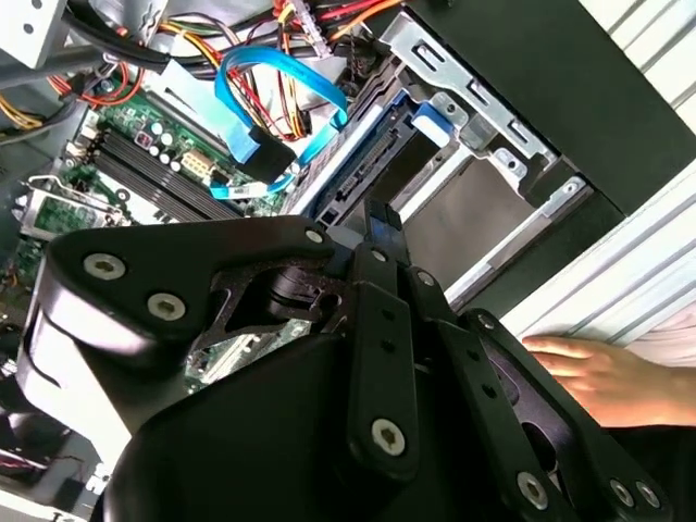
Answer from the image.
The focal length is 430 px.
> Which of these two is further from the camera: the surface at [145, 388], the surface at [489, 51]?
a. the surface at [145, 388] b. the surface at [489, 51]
b
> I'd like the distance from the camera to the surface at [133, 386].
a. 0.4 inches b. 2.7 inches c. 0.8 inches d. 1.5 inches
b
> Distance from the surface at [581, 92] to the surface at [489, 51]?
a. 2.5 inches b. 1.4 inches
b
